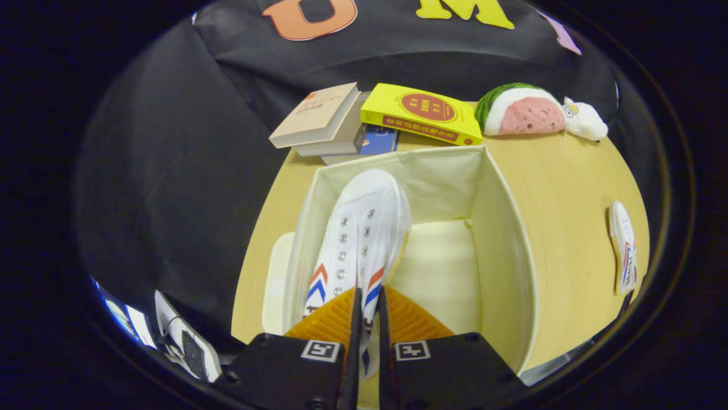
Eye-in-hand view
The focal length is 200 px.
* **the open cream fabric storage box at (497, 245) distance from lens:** 0.170 meters
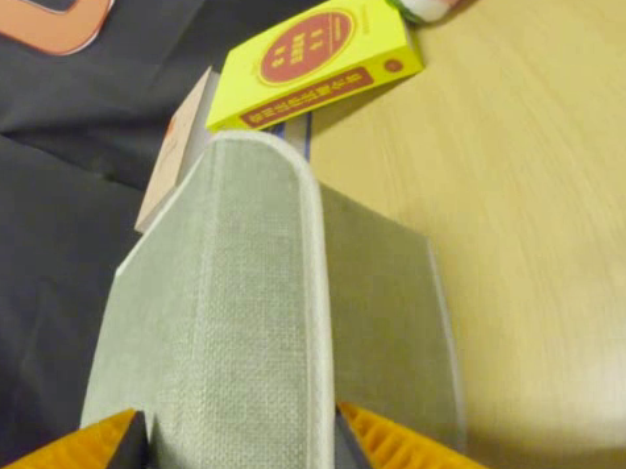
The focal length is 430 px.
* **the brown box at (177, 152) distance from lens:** 0.564 meters
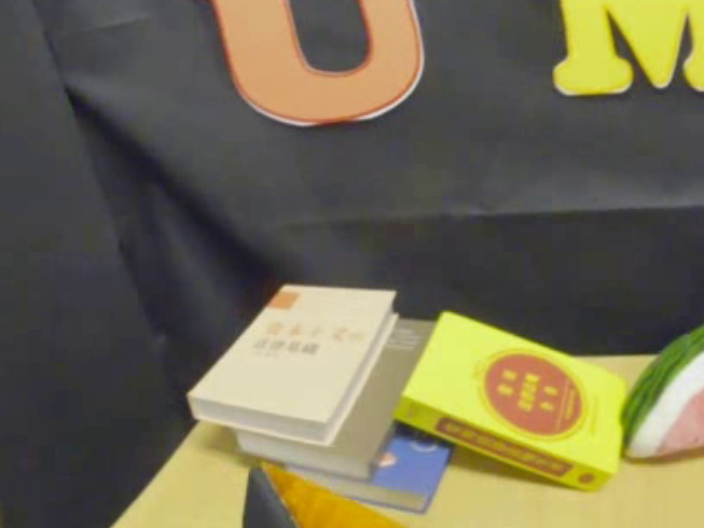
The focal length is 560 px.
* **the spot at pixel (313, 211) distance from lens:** 0.864 meters
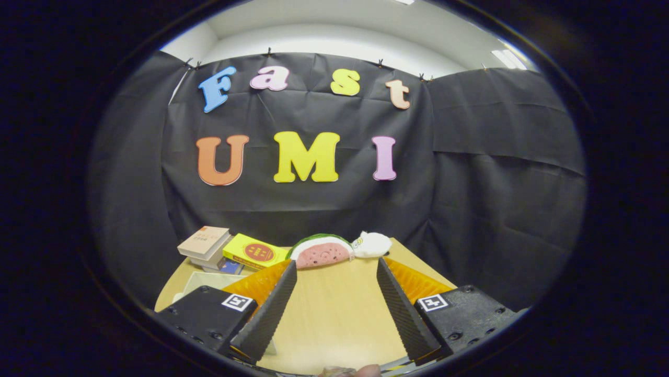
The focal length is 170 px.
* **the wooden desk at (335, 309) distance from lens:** 0.393 meters
